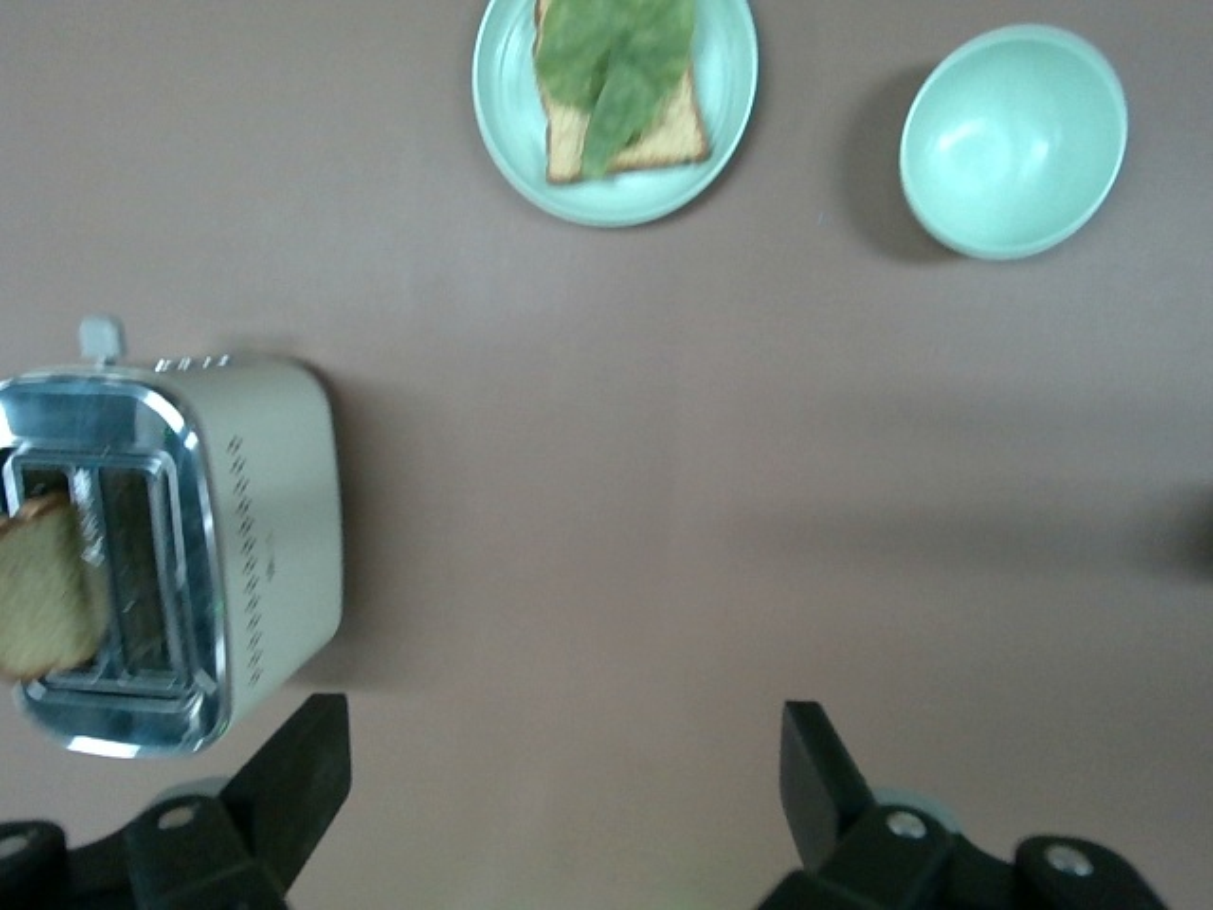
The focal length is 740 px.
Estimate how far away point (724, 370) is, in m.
0.560
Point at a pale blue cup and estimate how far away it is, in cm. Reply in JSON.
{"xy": [1016, 124], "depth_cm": 49.1}
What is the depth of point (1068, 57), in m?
0.455
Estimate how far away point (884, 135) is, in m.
0.516
